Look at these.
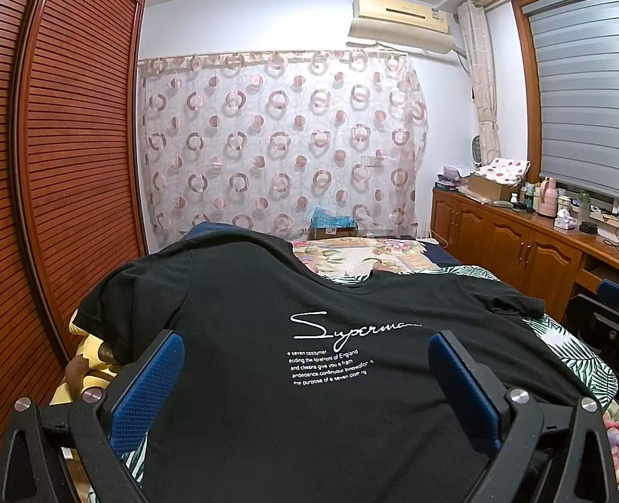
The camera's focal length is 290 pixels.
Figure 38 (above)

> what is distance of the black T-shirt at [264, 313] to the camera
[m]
around 0.35m
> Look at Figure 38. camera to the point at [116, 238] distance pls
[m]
around 0.99m
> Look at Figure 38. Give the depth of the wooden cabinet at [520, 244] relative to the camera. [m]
around 1.31m
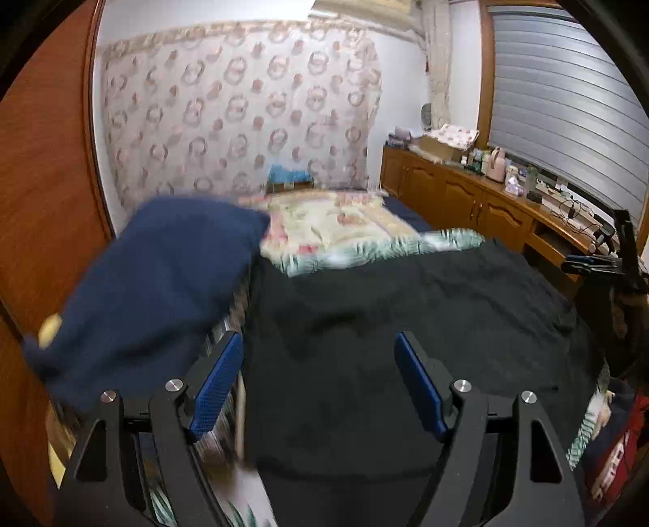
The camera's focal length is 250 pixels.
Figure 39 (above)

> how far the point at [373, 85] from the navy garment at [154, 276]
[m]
around 2.19m
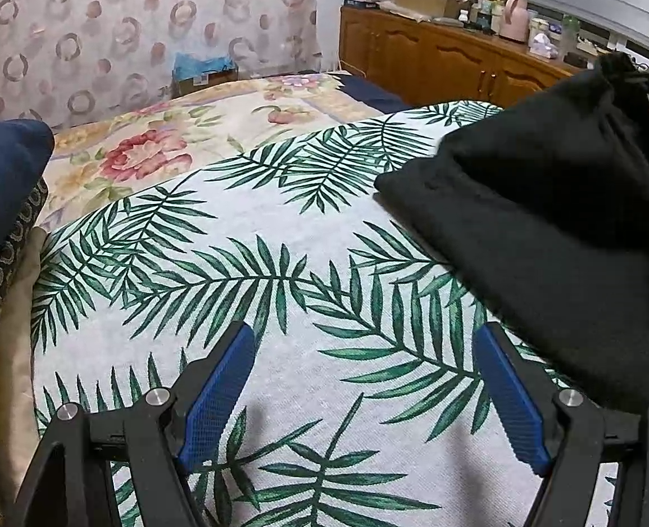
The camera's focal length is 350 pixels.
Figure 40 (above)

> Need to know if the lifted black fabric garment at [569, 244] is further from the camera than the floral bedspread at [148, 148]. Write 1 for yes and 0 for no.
0
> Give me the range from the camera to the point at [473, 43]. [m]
around 1.11m
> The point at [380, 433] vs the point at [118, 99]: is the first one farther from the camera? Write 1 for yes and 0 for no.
0
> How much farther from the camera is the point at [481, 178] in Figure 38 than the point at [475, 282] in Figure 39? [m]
1.36m
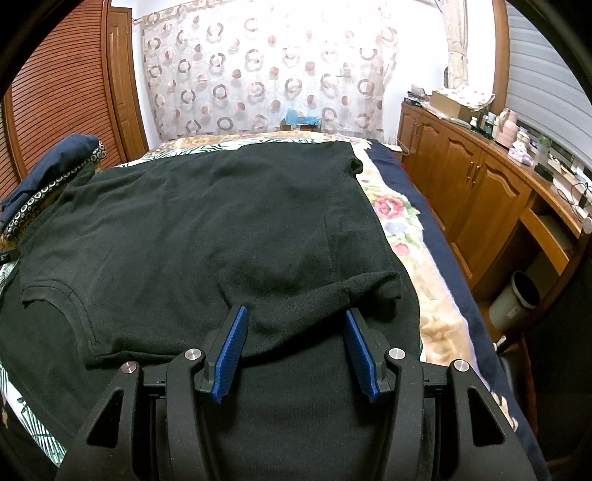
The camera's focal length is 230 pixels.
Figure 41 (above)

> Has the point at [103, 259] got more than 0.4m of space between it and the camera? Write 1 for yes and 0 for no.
0
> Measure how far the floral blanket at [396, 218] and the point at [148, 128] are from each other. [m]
around 2.37m
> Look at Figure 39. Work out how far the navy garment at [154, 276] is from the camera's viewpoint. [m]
around 0.17m
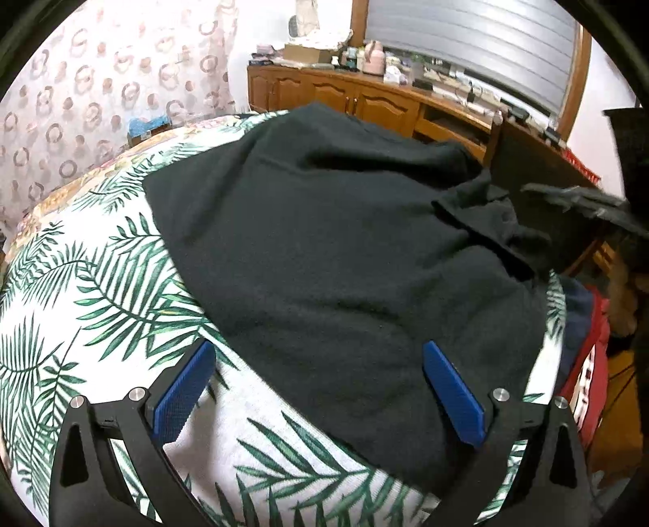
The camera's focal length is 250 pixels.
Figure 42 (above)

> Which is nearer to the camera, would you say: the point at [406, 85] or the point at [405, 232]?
the point at [405, 232]
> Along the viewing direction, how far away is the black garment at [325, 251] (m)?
around 0.15m
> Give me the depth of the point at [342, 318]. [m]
around 0.12m
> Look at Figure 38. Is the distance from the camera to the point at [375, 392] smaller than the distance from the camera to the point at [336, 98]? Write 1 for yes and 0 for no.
1
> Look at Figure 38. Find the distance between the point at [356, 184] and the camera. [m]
around 2.17m
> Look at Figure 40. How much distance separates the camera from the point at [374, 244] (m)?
around 0.20m
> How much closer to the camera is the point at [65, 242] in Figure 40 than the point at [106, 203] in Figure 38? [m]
0.71m
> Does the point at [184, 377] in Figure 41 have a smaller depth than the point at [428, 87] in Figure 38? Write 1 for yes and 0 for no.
1
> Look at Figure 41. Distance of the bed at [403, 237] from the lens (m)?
around 0.60m
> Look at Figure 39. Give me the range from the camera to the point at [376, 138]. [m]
around 1.93m
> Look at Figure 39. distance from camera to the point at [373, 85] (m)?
around 1.61m
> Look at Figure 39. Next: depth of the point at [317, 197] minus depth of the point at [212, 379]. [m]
around 1.25m
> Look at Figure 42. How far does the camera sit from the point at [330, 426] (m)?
around 0.10m
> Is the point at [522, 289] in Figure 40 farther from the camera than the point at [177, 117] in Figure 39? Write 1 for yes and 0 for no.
0
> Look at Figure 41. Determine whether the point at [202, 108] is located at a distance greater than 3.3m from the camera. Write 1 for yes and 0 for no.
0
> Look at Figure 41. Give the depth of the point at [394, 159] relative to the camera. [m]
around 1.04m
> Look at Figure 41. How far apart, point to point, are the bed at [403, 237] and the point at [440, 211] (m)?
around 0.89m
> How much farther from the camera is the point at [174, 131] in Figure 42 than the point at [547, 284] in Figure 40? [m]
0.81m
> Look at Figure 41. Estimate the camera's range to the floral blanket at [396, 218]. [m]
around 0.66m
